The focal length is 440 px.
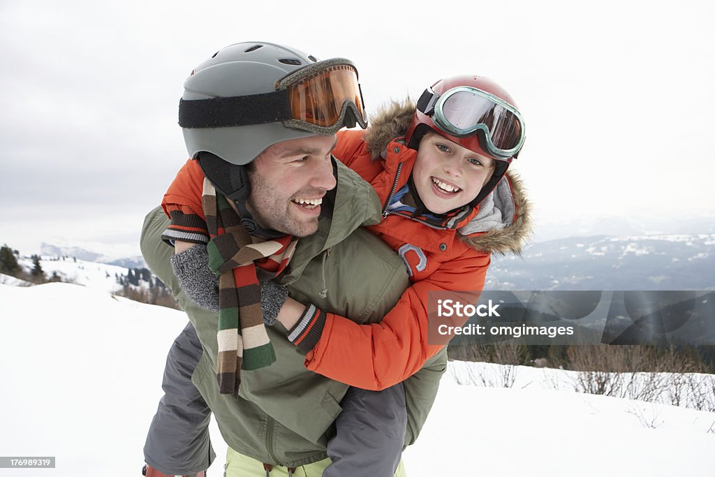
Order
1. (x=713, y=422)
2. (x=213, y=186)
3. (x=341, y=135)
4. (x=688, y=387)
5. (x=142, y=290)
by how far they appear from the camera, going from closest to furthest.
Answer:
(x=213, y=186)
(x=341, y=135)
(x=713, y=422)
(x=688, y=387)
(x=142, y=290)

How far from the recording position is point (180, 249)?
55.2 inches

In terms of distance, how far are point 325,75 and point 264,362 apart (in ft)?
3.23

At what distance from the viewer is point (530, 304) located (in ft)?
10.3

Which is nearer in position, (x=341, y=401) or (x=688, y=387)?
(x=341, y=401)

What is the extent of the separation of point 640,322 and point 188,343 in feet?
16.1

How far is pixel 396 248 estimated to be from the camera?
71.8 inches

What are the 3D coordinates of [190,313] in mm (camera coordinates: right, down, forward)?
(-626, 283, 1643)

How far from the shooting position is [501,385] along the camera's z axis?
10000 mm

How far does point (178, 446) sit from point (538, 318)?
2255mm

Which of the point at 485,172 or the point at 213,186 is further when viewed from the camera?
the point at 485,172

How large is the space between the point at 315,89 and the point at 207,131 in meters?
0.41

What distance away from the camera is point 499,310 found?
2754 millimetres

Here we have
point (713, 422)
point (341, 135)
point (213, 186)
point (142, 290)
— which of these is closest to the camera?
point (213, 186)

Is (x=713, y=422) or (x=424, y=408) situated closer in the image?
(x=424, y=408)

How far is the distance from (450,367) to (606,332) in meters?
5.67

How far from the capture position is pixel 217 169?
154 cm

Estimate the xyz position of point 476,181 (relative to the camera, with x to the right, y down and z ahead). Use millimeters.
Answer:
(540, -256, 1981)

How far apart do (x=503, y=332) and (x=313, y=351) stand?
1790 millimetres

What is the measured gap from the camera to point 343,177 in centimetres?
167

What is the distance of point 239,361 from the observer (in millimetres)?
1361

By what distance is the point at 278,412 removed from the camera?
164 cm

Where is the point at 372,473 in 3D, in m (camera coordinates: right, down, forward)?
(0.06, 0.87, 1.62)
